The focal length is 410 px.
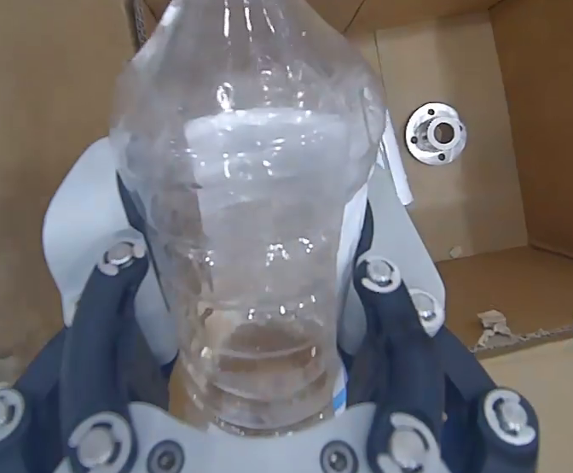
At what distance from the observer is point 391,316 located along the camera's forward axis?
88 millimetres

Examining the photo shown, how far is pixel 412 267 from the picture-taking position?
0.101 meters

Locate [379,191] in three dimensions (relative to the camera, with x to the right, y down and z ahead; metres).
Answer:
(0.026, -0.012, 0.115)

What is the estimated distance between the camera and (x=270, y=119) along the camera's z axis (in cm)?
8.5

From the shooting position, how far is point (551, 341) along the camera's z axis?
0.245 m

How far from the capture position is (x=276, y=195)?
0.298ft

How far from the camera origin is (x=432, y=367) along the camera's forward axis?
0.078 meters

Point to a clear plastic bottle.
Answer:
(247, 103)

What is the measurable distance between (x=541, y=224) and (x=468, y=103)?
12.7 cm

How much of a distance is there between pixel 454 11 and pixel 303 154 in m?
0.342

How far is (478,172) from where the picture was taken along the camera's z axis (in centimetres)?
38.7

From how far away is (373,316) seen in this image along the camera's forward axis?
3.59 inches

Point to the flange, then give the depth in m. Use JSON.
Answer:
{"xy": [436, 134], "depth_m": 0.374}

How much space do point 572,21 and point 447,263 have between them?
0.709ft

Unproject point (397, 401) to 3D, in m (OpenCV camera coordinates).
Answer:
(0.018, 0.027, 0.073)
